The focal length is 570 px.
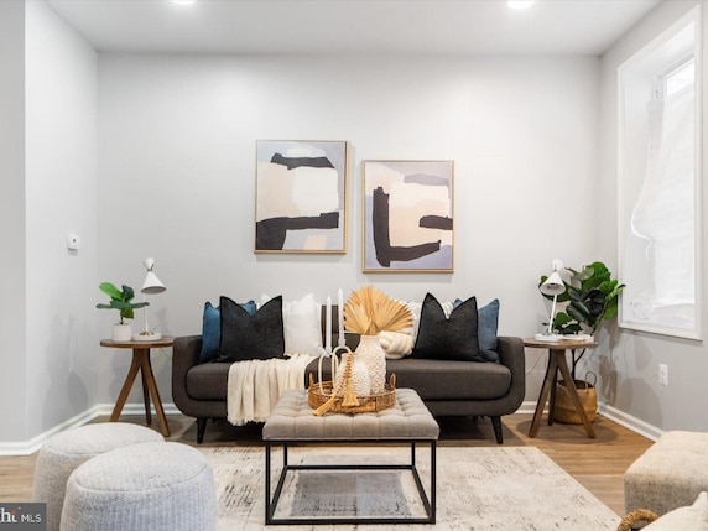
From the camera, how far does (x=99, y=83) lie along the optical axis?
4599 mm

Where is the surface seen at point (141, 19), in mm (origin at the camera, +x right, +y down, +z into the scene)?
(-1517, -1760, 4054)

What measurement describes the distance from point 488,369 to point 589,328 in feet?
4.55

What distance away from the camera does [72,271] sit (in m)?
4.13

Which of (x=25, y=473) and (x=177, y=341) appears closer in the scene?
(x=25, y=473)

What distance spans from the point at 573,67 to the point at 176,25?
317cm

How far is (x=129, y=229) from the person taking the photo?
459cm

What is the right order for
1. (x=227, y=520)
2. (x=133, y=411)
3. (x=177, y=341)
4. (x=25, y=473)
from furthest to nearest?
(x=133, y=411) > (x=177, y=341) > (x=25, y=473) > (x=227, y=520)

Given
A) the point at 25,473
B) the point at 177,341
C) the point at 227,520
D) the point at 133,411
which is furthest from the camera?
the point at 133,411

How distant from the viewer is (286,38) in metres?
4.35

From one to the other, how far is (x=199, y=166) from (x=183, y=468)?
318cm

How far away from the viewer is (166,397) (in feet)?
15.0

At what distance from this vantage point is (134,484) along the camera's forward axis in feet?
5.75

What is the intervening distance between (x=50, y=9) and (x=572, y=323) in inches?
178

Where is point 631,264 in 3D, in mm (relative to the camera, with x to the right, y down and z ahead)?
(2083, -9, 4237)

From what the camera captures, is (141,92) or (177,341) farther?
(141,92)

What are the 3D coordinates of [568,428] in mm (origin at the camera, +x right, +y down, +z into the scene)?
(1542, 1173, 4060)

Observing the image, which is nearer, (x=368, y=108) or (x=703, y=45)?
(x=703, y=45)

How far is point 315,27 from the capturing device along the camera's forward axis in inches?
164

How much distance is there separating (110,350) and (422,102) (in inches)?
127

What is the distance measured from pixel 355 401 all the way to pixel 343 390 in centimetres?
9

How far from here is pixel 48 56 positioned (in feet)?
12.6

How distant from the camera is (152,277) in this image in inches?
160
